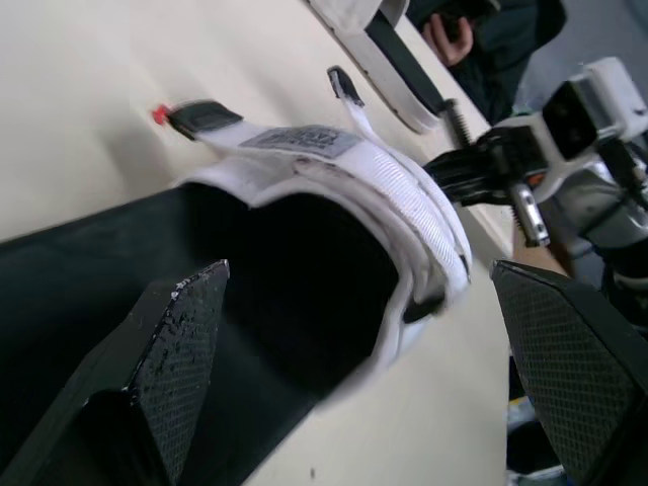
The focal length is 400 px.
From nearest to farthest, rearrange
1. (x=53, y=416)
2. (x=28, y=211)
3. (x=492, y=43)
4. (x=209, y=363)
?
1. (x=53, y=416)
2. (x=209, y=363)
3. (x=28, y=211)
4. (x=492, y=43)

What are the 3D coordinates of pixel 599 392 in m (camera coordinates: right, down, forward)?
(0.044, 0.024, 0.063)

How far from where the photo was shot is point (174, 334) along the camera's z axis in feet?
0.232

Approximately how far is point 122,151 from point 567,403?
6.77 inches

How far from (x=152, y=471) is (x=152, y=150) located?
14.4 centimetres

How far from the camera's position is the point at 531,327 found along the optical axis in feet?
0.277

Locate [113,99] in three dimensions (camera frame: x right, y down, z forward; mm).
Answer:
(-93, -65, 176)

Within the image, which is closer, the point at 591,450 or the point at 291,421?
the point at 591,450

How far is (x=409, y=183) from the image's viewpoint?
0.399 feet

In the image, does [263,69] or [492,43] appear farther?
[492,43]

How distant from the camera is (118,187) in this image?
0.509 feet

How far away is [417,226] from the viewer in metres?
0.115

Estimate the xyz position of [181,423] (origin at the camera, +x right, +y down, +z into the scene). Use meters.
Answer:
(-0.027, 0.034, 0.075)

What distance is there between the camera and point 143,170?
16.7 centimetres

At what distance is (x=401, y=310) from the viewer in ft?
0.400

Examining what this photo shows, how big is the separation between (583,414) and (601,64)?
23.5 centimetres

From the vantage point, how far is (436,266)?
0.388 feet

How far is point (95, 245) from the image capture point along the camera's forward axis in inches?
4.58

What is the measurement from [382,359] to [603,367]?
2.73 inches

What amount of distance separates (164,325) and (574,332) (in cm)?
7.1

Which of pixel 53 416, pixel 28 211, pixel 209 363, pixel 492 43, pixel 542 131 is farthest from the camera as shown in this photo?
pixel 492 43

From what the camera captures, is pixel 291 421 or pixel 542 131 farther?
pixel 542 131

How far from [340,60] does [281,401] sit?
33.7cm
